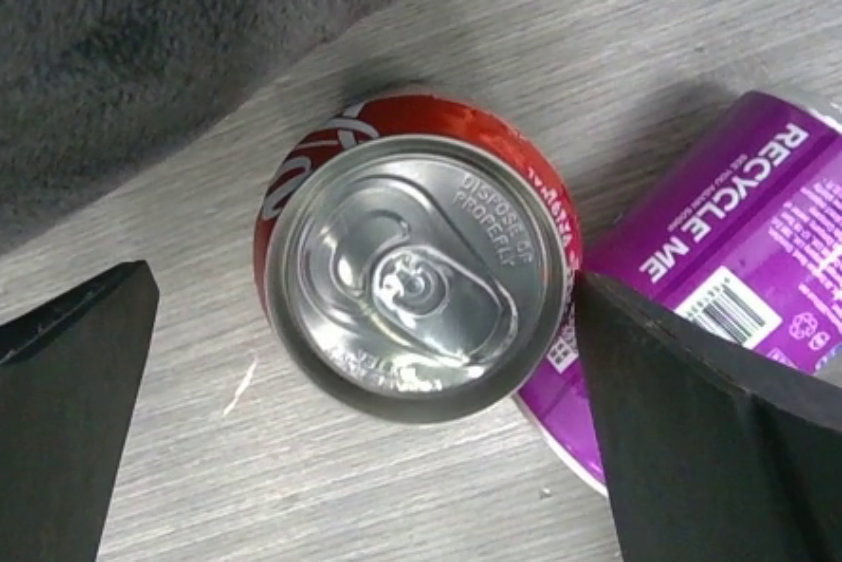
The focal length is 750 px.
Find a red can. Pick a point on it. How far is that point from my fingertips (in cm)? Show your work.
Where the fingertips would meet: at (362, 281), depth: about 14.9 cm
Red can: at (418, 232), depth: about 13.0 cm
Ahead = object depth - fingertip depth = 13.0 - 14.9 = -1.9 cm
Right of the fingertips: about 1.0 cm
Down from the fingertips: about -1.1 cm
Total distance = sqrt(ahead^2 + right^2 + down^2) = sqrt((-1.9)^2 + 1.0^2 + (-1.1)^2) = 2.4 cm
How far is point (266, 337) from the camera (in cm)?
25.8
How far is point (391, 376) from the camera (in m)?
0.135
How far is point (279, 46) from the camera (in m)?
0.114
